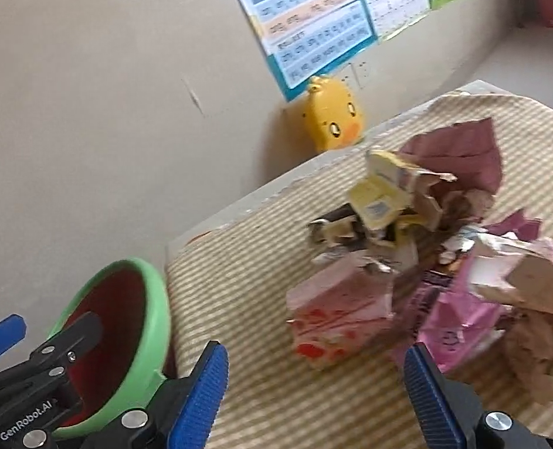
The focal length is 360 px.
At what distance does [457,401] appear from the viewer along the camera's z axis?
0.071 meters

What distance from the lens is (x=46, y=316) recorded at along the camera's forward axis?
1.841 ft

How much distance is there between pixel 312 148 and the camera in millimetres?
888

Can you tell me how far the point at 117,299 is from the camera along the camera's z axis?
466 mm

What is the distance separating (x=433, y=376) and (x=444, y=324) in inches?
5.63

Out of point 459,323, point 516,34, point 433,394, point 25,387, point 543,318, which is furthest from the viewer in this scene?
point 516,34

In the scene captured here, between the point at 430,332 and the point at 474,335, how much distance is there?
1.16 inches

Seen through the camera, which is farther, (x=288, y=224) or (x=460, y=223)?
(x=288, y=224)

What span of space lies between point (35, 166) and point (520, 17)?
2491mm

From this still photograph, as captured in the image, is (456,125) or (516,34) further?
(516,34)

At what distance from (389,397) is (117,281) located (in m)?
0.379

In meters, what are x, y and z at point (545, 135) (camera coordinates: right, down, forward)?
(0.311, -0.116, 0.330)

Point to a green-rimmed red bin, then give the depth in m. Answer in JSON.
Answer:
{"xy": [121, 335], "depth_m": 0.482}

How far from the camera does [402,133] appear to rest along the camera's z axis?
43.7 centimetres

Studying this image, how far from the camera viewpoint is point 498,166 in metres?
0.241

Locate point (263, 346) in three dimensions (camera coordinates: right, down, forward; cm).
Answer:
(-1.3, 10.4, 29.9)

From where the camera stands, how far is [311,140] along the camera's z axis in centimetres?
87.9

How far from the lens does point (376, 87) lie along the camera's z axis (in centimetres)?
97.8
